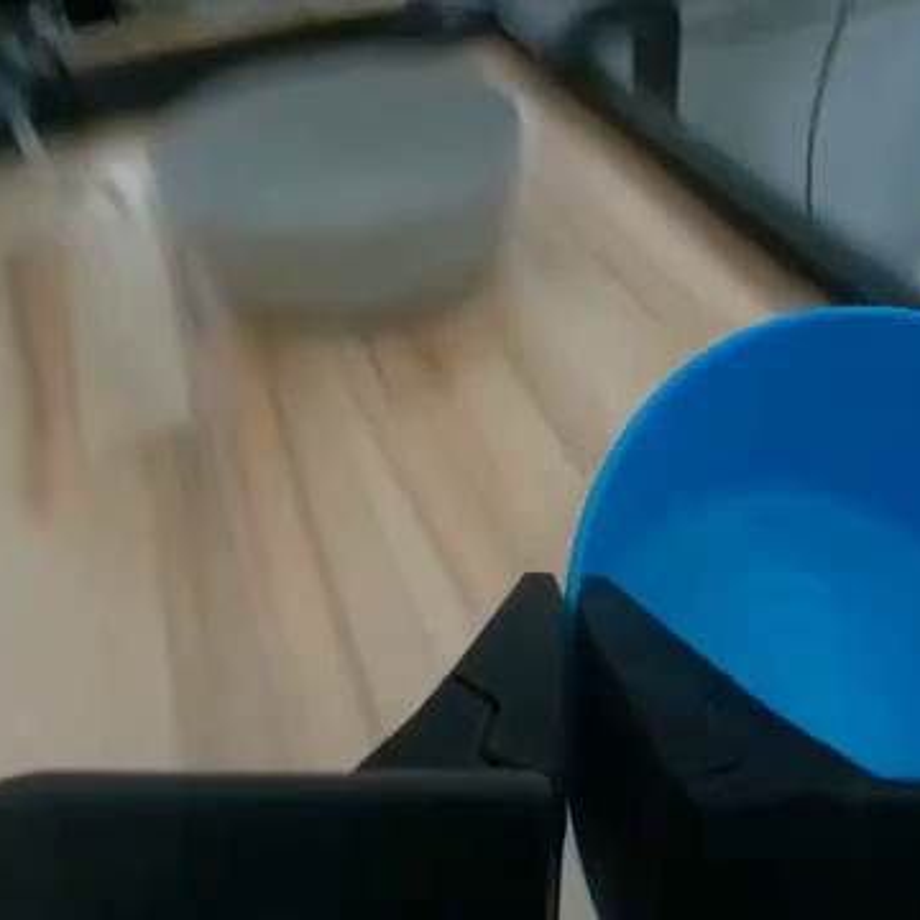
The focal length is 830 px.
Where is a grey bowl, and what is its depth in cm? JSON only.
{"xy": [338, 177], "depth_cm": 41.2}
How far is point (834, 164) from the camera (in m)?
2.241
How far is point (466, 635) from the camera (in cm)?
24.7
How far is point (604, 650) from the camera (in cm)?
8.2
